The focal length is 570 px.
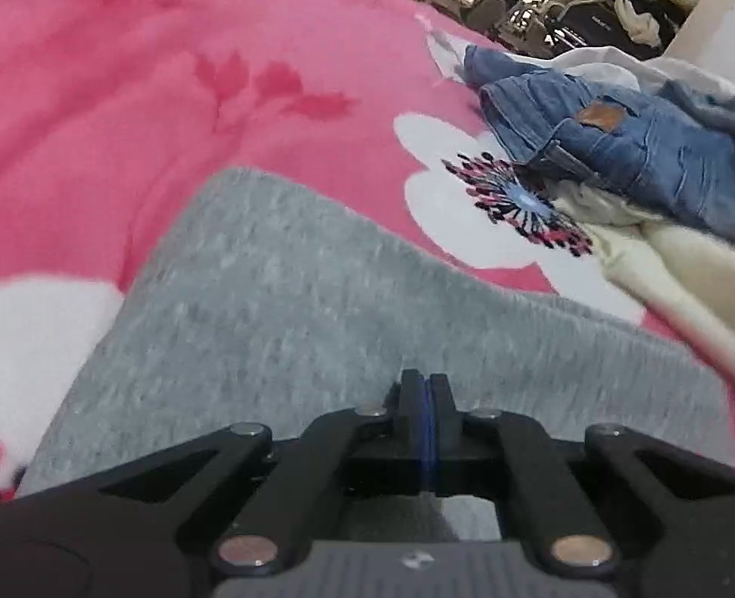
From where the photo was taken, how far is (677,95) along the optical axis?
1.723ft

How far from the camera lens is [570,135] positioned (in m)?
0.42

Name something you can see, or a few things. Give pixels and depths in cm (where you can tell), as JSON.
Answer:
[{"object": "pink flowered bedspread", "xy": [32, 61], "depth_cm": 25.5}, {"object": "grey fleece garment", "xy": [298, 296]}]

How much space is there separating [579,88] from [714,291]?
250 mm

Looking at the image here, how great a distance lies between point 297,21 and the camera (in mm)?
463

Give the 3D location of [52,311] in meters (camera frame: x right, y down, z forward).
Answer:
(-0.109, 0.006, 0.172)

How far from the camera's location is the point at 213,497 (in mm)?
78

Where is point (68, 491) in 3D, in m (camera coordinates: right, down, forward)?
(-0.044, 0.028, 0.070)

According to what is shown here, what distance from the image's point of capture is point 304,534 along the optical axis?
68 mm

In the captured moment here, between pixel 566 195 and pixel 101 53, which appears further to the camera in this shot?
pixel 566 195

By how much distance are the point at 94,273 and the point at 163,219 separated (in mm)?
46

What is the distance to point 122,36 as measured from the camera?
1.029 feet

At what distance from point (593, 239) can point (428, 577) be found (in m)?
0.39

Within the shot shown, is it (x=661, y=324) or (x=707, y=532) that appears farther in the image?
(x=661, y=324)

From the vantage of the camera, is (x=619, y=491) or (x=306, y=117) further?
(x=306, y=117)

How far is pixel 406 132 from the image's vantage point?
1.304 feet

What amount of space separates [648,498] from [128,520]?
7.0cm

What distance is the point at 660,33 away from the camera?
1.59m
